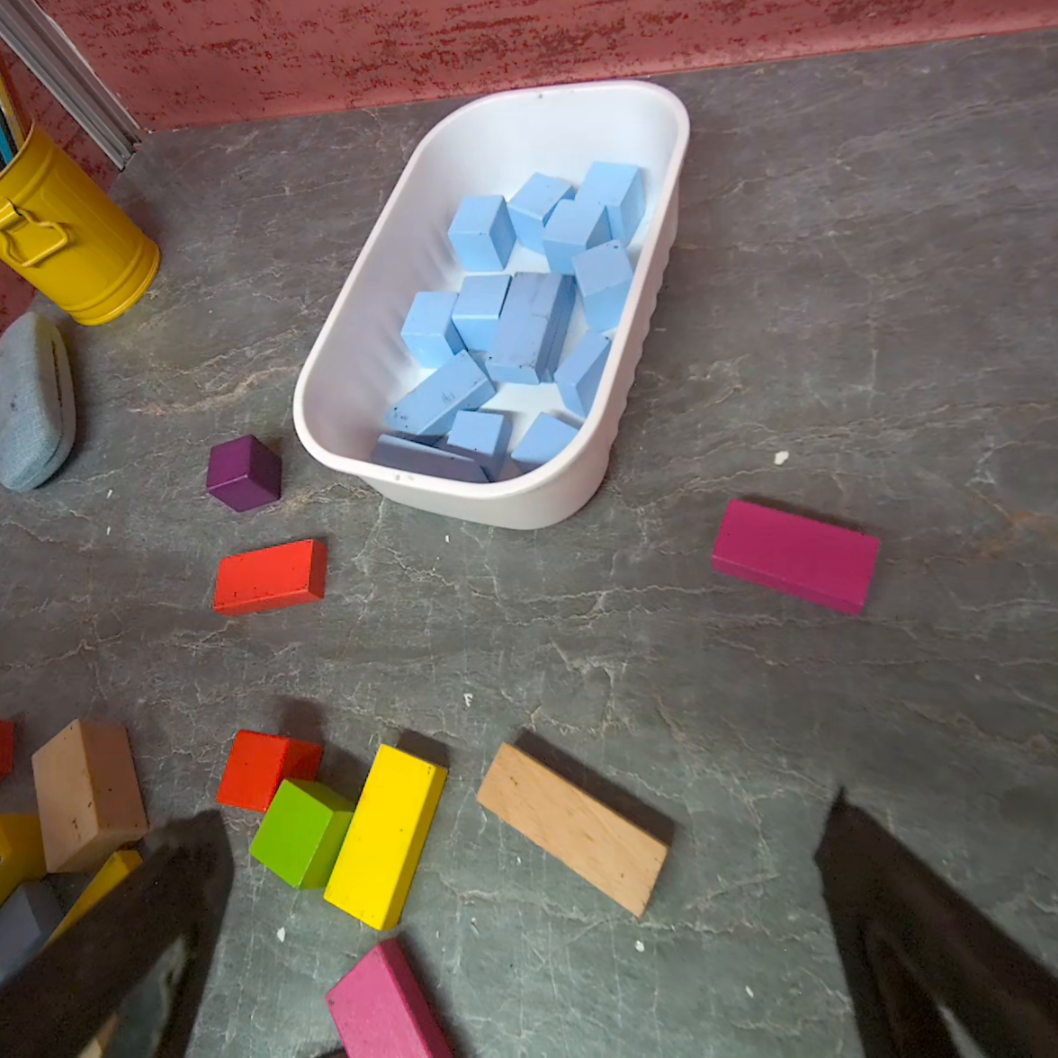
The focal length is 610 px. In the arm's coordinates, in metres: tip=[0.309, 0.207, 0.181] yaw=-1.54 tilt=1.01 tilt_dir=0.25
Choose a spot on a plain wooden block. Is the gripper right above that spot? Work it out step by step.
Plain wooden block: pixel (531, 797)
Spot straight below the gripper: (654, 865)
Error right in the picture ≈ -0.046 m
Error up in the picture ≈ 0.022 m
Picture right, in the arm's axes = (cos(yaw), sin(yaw)) = (cos(-1.54), sin(-1.54)) = (0.031, -1.000)
Picture up, in the arm's axes = (-sin(yaw), cos(yaw)) = (1.000, 0.031)
Move = error right * picture right + error up * picture up = -0.046 * (0.031, -1.000) + 0.022 * (1.000, 0.031) = (0.021, 0.047) m
New position = tip + move = (0.309, 0.207) + (0.021, 0.047) = (0.330, 0.254) m
Length of the move = sqrt(0.021^2 + 0.047^2) = 0.051 m
Lined up (within 0.02 m)? 0.051 >= 0.02, so no
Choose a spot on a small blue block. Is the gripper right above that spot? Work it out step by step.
Small blue block: pixel (537, 197)
Spot straight below the gripper: (654, 865)
Error right in the picture ≈ -0.033 m
Error up in the picture ≈ 0.329 m
Picture right, in the arm's axes = (cos(yaw), sin(yaw)) = (cos(-1.54), sin(-1.54)) = (0.031, -1.000)
Picture up, in the arm's axes = (-sin(yaw), cos(yaw)) = (1.000, 0.031)
Move = error right * picture right + error up * picture up = -0.033 * (0.031, -1.000) + 0.329 * (1.000, 0.031) = (0.328, 0.043) m
New position = tip + move = (0.309, 0.207) + (0.328, 0.043) = (0.637, 0.250) m
Length of the move = sqrt(0.328^2 + 0.043^2) = 0.331 m
Lined up (within 0.02 m)? 0.331 >= 0.02, so no
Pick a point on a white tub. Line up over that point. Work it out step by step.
White tub: pixel (549, 130)
Spot straight below the gripper: (654, 865)
Error right in the picture ≈ -0.020 m
Error up in the picture ≈ 0.364 m
Picture right, in the arm's axes = (cos(yaw), sin(yaw)) = (cos(-1.54), sin(-1.54)) = (0.031, -1.000)
Picture up, in the arm's axes = (-sin(yaw), cos(yaw)) = (1.000, 0.031)
Move = error right * picture right + error up * picture up = -0.020 * (0.031, -1.000) + 0.364 * (1.000, 0.031) = (0.363, 0.031) m
New position = tip + move = (0.309, 0.207) + (0.363, 0.031) = (0.672, 0.238) m
Length of the move = sqrt(0.363^2 + 0.031^2) = 0.364 m
Lined up before the move (within 0.02 m)? 0.364 >= 0.02, so no
